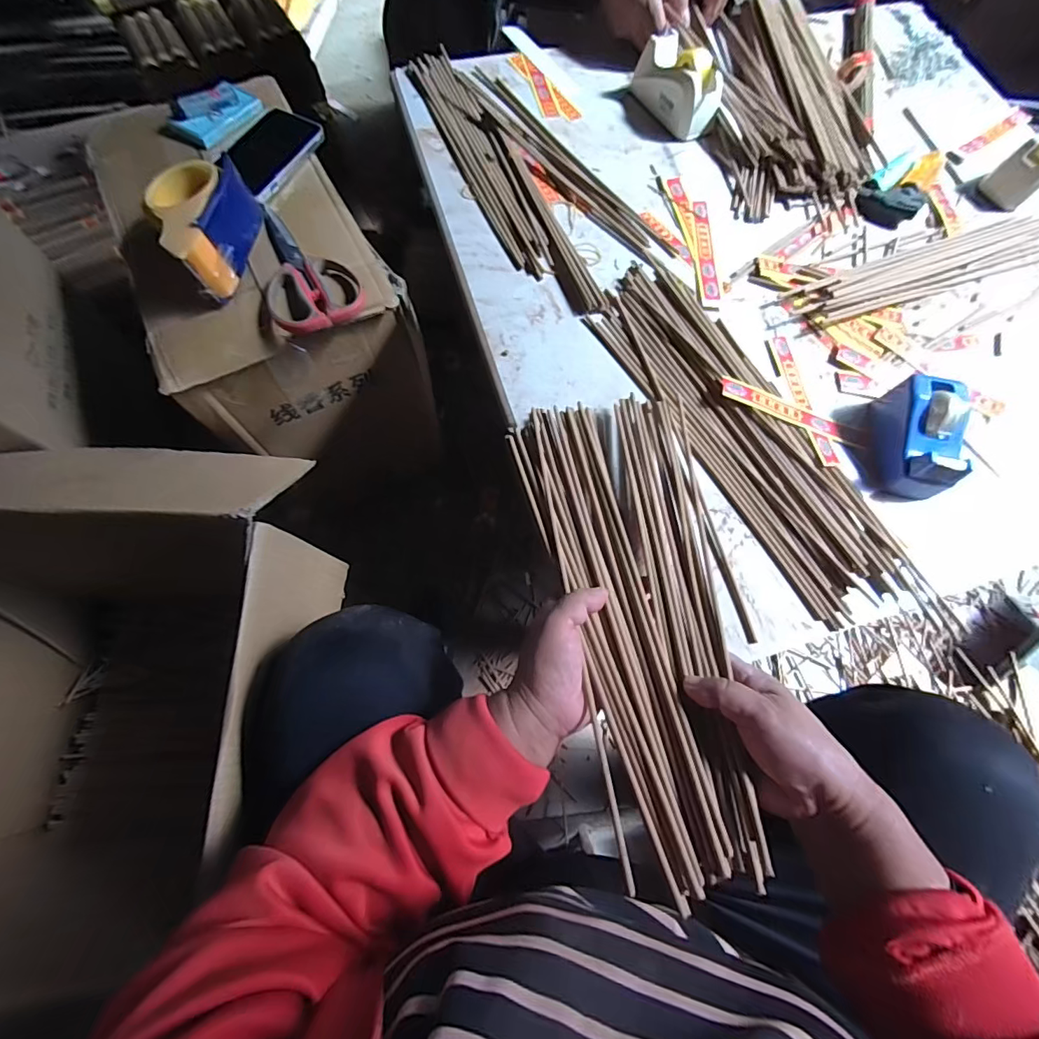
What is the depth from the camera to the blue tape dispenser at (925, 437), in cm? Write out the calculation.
Edge pixels: (918, 373), (918, 500)
Actual size across the line of sight ≈ 11.4 cm
Size in the image = 500 - 373 = 127 px
Focal length ≈ 480 px
Depth = focal length × actual size / size in the image = 480 × 11.4 / 127 = 43.1 cm
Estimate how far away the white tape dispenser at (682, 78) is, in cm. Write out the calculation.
Edge pixels: (637, 62), (718, 110)
Actual size across the line of sight ≈ 11.4 cm
Size in the image = √((718 - 637)² + (110 - 62)²) = 94 px
Depth = focal length × actual size / size in the image = 480 × 11.4 / 94 = 58.2 cm
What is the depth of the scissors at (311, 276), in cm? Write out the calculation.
Edge pixels: (264, 226), (365, 307)
Actual size across the line of sight ≈ 14.2 cm
Size in the image = √((365 - 264)² + (307 - 226)²) = 129 px
Depth = focal length × actual size / size in the image = 480 × 14.2 / 129 = 52.8 cm
